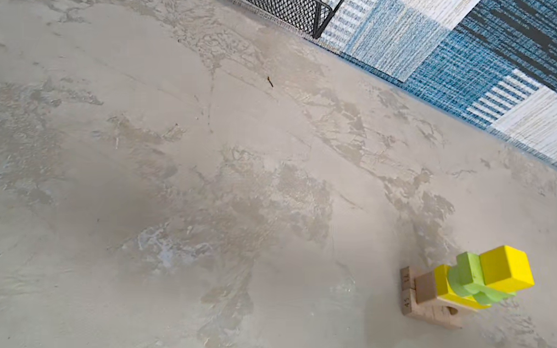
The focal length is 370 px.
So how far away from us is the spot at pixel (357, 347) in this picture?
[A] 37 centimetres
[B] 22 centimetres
[A] 37 centimetres
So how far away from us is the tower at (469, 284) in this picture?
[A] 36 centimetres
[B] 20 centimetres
[A] 36 centimetres
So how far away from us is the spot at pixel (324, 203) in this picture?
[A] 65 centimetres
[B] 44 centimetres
[B] 44 centimetres
